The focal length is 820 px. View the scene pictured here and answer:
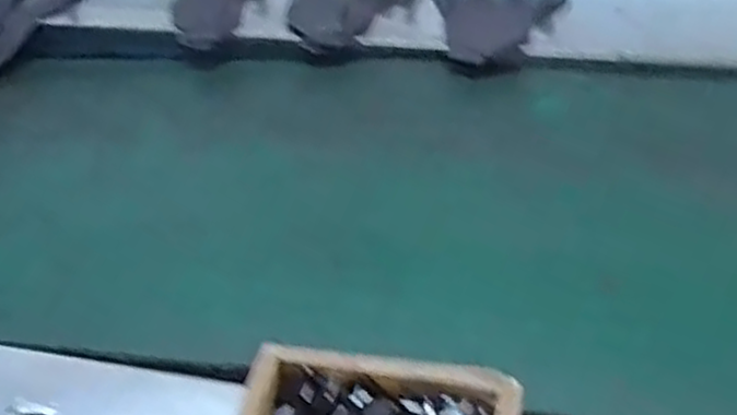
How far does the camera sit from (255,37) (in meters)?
1.15

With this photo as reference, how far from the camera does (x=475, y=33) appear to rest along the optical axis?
1132 millimetres

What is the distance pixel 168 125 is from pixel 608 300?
586 mm

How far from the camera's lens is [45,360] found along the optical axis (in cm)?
65.6

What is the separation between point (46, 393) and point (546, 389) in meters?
0.44

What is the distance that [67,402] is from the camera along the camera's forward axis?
62.4 centimetres

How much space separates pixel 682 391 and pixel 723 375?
37mm

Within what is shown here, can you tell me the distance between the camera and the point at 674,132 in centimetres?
99.5

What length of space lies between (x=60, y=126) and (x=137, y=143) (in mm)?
120

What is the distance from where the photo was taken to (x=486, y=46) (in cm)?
112.2

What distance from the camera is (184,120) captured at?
3.464 ft

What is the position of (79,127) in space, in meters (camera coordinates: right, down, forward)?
(-0.383, -0.105, 1.054)

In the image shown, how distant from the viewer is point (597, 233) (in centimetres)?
86.1

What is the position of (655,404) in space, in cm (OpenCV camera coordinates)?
(24.3, 16.9, 71.2)

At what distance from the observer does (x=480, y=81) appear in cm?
104.1

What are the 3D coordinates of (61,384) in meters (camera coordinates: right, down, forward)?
(-0.249, 0.144, 0.639)
